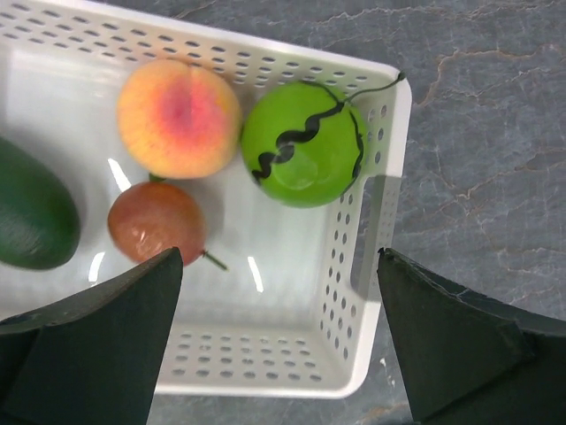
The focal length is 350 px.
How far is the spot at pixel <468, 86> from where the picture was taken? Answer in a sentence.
I'd say 30.6 centimetres.

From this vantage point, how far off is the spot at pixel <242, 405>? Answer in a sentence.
It's roughly 29.6 centimetres from the lens.

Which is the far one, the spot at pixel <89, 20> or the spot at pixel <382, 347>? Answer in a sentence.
The farther one is the spot at pixel <382, 347>.

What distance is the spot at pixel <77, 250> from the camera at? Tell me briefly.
Around 26.0 centimetres.

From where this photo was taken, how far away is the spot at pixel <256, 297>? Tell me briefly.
28.7 centimetres, roughly.

